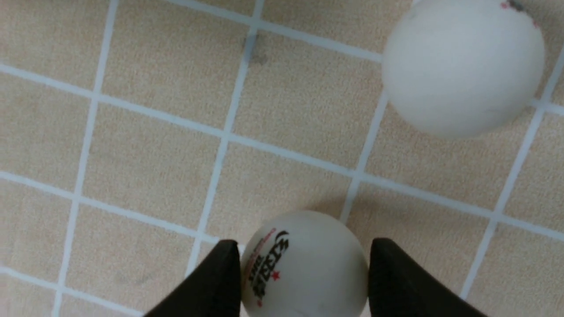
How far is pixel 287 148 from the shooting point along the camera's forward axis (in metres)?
0.139

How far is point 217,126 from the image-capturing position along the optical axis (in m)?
0.140

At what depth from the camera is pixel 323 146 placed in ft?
0.452

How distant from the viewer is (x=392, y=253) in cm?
10.2

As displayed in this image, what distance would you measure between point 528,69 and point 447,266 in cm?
7.4

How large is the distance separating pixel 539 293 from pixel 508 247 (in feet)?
0.067

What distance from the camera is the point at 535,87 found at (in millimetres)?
100

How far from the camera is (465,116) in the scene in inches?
3.89

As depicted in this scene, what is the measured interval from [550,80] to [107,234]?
0.532ft

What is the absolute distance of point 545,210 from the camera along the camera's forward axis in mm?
135

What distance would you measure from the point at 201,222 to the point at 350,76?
7.5cm

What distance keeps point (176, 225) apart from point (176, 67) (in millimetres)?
57

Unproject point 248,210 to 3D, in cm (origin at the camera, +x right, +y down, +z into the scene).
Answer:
(-1.5, 1.6, 14.5)

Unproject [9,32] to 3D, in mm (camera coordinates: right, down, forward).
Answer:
(-99, -47, 141)

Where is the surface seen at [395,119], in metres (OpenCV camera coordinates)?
(0.035, -0.015, 0.134)

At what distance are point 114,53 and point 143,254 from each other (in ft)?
0.243

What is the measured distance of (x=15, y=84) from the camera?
14.4 centimetres

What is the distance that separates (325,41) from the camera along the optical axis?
0.132m

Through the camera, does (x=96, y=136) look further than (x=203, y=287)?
Yes

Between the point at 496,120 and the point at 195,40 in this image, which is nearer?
the point at 496,120

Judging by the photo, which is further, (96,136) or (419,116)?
(96,136)
